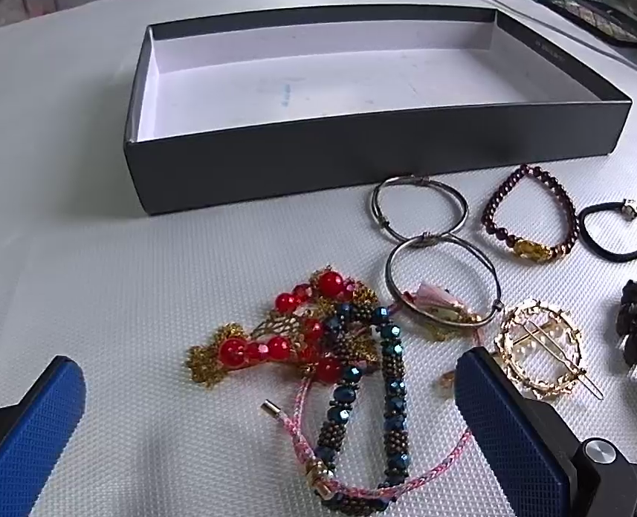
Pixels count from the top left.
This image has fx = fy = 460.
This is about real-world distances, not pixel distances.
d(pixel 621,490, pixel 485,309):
12.0 centimeters
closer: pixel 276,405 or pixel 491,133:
pixel 276,405
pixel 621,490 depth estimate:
5.8 centimeters
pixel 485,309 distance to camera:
17.5 centimeters
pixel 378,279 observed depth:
18.4 centimeters
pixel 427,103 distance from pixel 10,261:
26.1 centimeters
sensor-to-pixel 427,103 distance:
28.0 centimeters
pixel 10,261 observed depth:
18.2 centimeters
